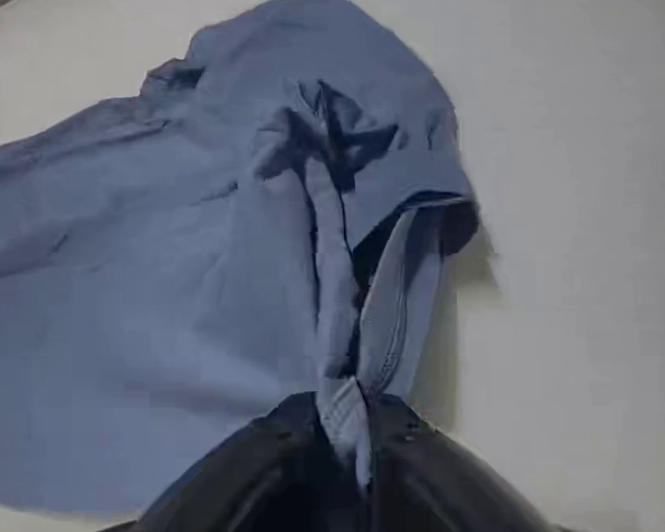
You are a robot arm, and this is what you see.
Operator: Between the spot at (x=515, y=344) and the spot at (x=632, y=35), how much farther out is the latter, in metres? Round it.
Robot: 0.10 m
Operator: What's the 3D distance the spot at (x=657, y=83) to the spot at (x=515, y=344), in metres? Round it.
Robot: 0.23 m
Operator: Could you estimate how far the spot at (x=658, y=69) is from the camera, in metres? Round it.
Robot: 0.25 m
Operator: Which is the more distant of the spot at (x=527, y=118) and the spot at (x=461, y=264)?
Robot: the spot at (x=527, y=118)
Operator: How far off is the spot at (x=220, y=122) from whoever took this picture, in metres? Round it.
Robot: 0.29 m
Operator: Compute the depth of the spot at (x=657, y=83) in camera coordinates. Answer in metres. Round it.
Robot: 0.25 m
